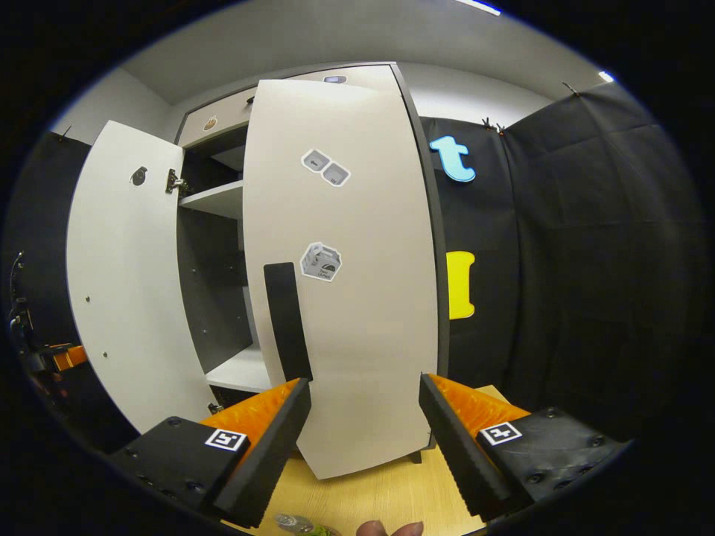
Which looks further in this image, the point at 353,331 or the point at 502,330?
the point at 502,330

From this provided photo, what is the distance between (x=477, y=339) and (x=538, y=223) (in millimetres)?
652

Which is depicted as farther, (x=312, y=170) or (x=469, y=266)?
(x=469, y=266)

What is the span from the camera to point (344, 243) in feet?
1.143

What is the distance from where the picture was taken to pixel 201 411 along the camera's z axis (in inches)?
13.53

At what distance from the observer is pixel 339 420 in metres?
0.364

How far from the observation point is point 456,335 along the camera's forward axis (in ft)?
3.107

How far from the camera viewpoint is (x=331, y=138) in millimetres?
344

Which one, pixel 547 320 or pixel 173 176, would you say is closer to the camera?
pixel 173 176

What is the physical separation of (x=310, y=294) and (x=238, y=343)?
1.275ft

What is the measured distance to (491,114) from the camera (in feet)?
3.298

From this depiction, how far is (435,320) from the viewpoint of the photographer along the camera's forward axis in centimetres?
34.9

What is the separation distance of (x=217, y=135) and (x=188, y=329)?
0.468 m

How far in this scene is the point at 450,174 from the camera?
3.075 ft

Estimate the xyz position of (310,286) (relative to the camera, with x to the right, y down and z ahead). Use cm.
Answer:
(-7.1, 3.2, 35.2)

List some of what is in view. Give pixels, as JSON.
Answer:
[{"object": "bottle", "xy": [303, 527]}]

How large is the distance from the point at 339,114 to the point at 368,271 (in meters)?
0.319

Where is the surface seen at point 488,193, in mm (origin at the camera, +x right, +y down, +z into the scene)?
(605, -394, 945)
